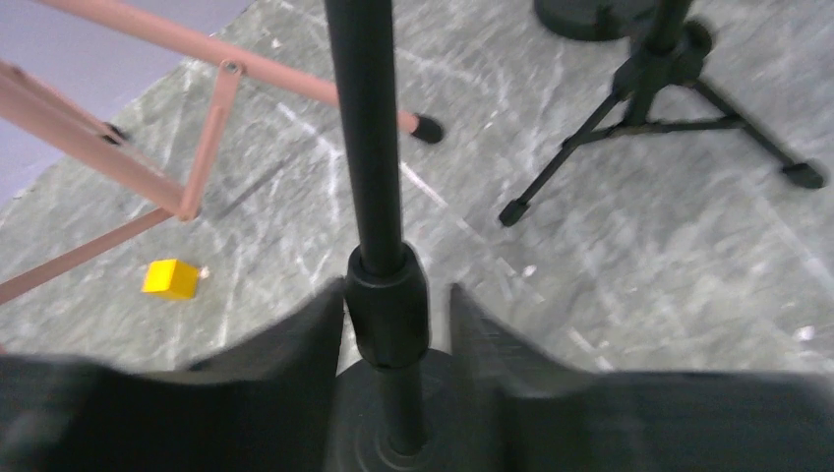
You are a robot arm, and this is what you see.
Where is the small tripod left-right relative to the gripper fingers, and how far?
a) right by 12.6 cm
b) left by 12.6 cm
a)
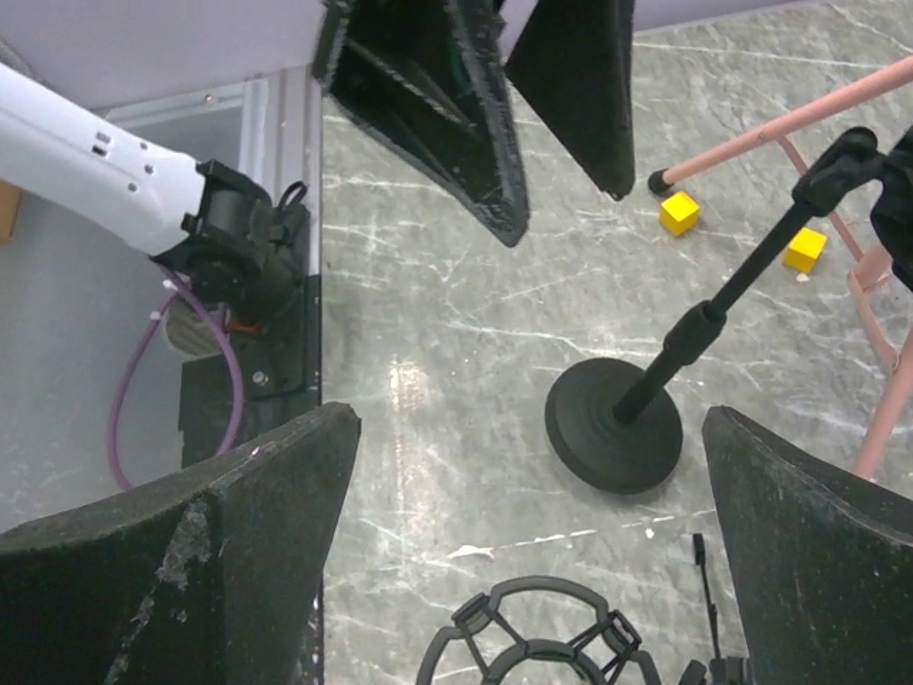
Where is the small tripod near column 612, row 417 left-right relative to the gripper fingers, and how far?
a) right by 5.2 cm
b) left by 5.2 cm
a)
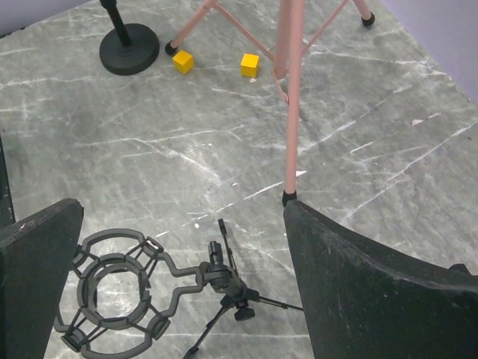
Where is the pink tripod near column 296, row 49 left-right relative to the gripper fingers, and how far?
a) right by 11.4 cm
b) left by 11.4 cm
a)
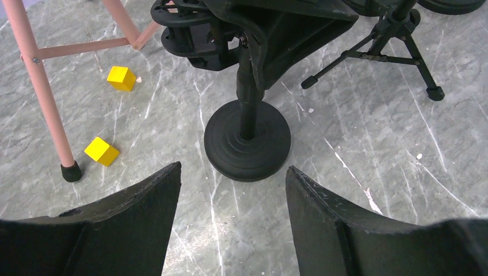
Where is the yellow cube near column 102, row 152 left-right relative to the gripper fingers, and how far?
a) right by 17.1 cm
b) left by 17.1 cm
b)
